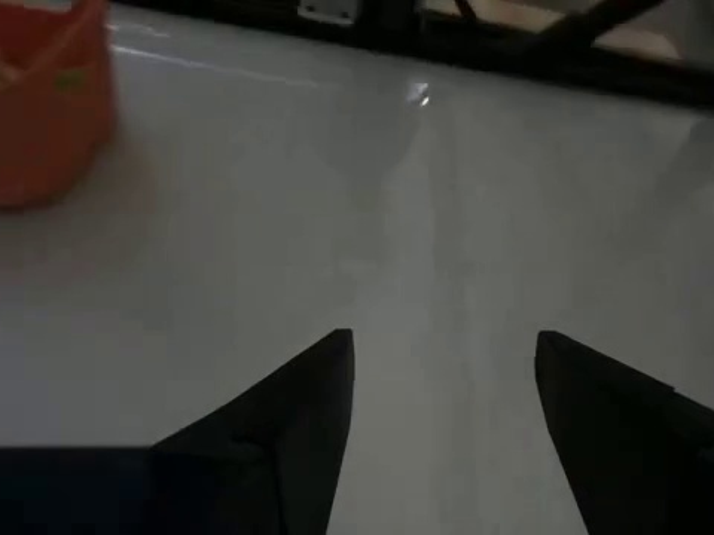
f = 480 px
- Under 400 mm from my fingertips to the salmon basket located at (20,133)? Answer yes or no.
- yes
